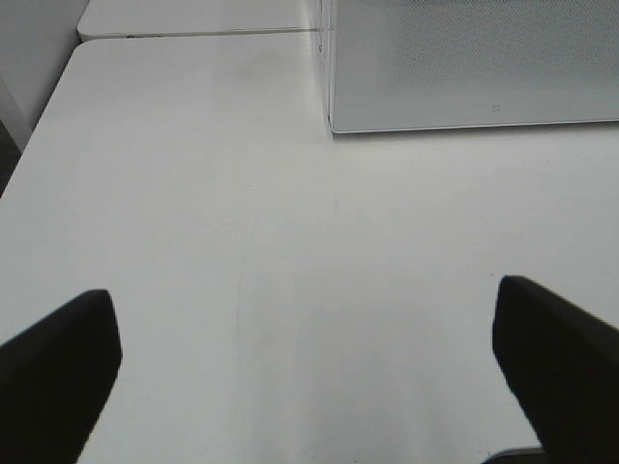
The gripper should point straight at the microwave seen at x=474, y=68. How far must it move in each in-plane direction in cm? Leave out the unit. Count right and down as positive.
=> [15.4, -3.9]
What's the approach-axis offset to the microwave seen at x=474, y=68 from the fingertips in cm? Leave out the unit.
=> 34.4
